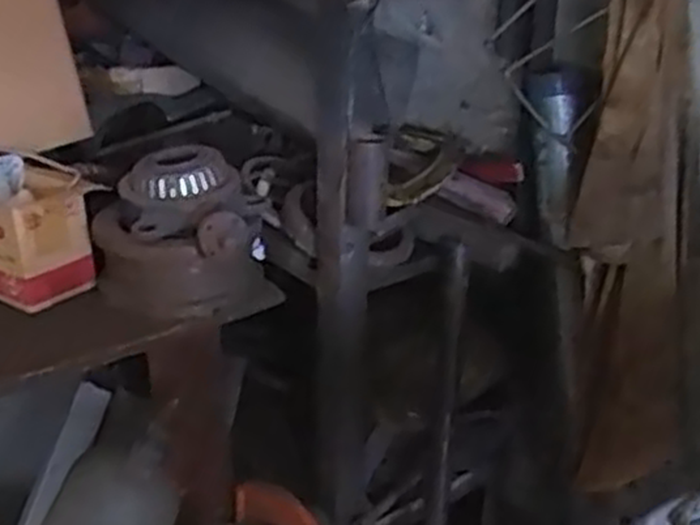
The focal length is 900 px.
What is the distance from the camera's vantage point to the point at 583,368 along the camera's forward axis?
1.30 metres

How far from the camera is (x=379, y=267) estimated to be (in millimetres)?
1238

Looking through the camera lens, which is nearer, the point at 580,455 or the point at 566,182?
the point at 566,182

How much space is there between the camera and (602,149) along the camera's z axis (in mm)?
1068

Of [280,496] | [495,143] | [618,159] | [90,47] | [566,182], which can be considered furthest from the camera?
[90,47]

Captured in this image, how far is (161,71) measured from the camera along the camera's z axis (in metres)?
1.81

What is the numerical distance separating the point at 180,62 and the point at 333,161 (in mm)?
760

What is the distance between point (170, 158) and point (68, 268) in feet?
0.65

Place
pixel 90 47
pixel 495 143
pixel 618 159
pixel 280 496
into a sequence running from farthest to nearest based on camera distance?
pixel 90 47
pixel 495 143
pixel 280 496
pixel 618 159

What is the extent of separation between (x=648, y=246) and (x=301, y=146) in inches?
28.22

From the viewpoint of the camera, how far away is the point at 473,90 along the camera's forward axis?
1.51 metres

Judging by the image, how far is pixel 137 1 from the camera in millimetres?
1666

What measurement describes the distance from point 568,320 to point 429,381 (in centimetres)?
24.8

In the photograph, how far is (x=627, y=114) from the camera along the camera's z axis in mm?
1045

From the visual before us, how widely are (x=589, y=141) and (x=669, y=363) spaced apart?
332 millimetres

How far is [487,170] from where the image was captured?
1.40 m

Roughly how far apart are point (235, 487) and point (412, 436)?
0.28 m

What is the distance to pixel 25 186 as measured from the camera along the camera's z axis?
1262 mm

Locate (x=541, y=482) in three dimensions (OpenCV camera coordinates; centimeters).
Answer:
(30.3, 34.9, 142.1)

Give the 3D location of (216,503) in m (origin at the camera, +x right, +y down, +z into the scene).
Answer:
(-0.205, 0.369, 1.387)

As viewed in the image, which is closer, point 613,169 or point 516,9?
point 613,169

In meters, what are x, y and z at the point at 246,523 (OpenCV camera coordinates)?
(-0.155, 0.389, 1.348)
